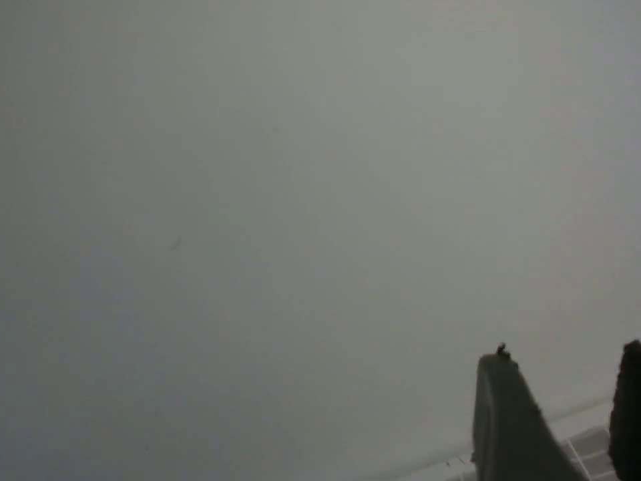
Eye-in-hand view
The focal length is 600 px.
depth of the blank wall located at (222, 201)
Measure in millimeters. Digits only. 559
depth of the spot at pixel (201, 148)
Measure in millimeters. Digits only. 546
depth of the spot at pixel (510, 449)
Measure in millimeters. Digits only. 84
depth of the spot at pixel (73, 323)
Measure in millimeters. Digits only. 573
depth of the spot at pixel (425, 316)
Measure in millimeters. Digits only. 611
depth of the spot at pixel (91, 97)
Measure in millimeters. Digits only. 527
